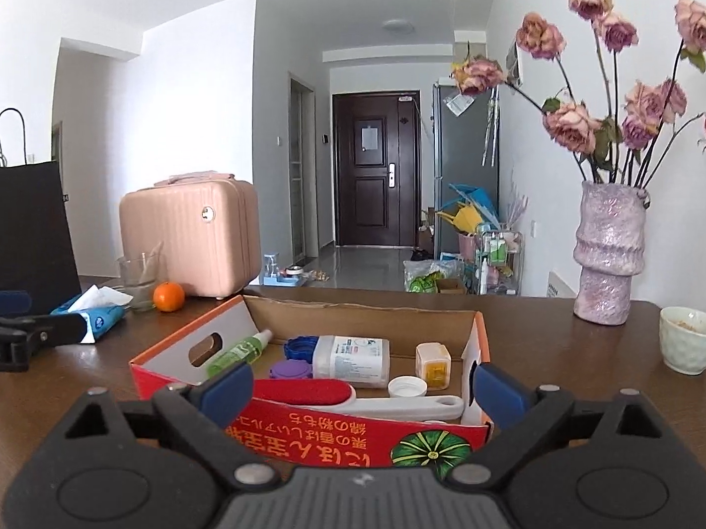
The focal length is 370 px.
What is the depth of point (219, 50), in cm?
258.8
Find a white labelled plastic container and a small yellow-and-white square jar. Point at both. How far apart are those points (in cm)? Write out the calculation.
White labelled plastic container: pixel (352, 360), depth: about 39.2 cm
Small yellow-and-white square jar: pixel (433, 366), depth: about 38.8 cm
Difference in the image plane: about 8.9 cm
Depth difference = 39.2 - 38.8 = 0.4 cm
Total distance = sqrt(difference in the image plane^2 + depth difference^2) = sqrt(8.9^2 + 0.4^2) = 8.9 cm
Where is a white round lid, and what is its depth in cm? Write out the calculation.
Location: (407, 386)
Opposite edges: (388, 386), (427, 386)
Apparent size = 427 - 388 = 39 px
Real size: about 4.2 cm
Depth = focal length * real size / apparent size = 370 * 4.2 / 39 = 39.8 cm
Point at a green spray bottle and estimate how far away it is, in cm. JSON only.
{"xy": [240, 349], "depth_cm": 43.6}
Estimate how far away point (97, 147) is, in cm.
300.4
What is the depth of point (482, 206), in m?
2.426
